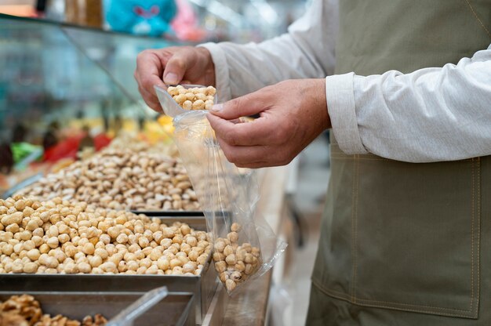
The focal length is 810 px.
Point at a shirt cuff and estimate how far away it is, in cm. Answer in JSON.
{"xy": [343, 113], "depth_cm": 100.0}
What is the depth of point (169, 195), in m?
1.338
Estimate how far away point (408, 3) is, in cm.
108.0
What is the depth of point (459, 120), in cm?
97.1
